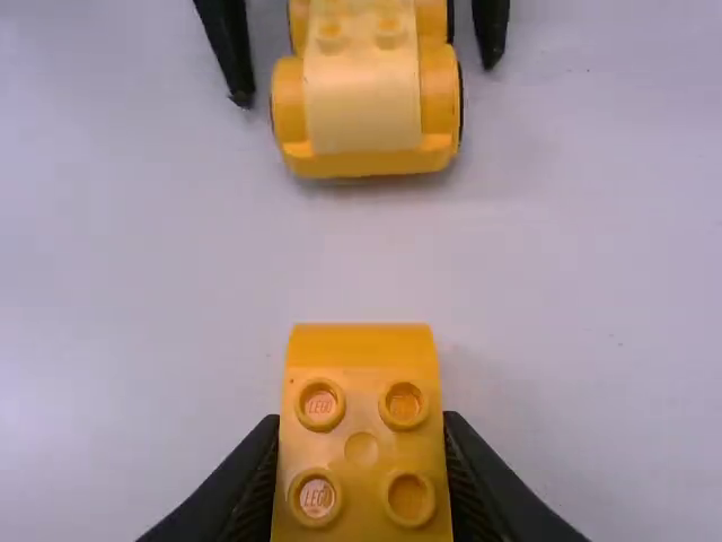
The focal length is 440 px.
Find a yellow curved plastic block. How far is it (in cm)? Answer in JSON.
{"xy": [362, 462], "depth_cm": 8.3}
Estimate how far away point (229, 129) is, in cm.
16.9
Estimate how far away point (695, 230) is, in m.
0.128
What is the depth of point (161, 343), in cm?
12.7
